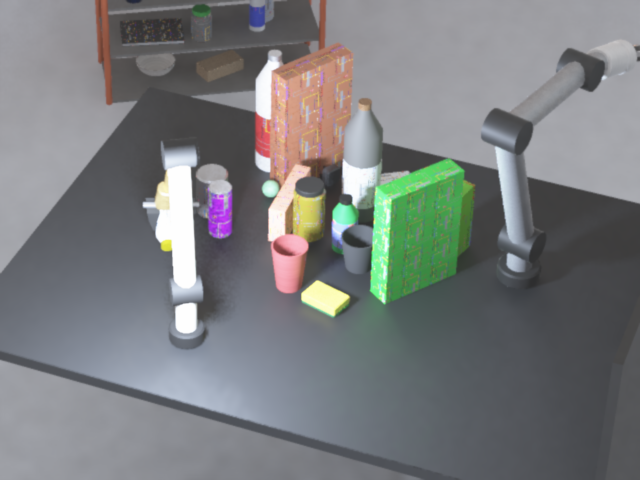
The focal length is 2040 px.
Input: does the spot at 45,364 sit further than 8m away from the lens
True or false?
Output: false
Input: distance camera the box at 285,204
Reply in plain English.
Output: Around 4.64m.
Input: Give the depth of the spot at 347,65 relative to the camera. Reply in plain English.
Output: 4.73m.
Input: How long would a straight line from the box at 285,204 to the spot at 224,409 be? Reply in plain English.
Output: Approximately 0.60m.
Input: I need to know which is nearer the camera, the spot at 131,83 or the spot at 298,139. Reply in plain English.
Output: Going with the spot at 298,139.
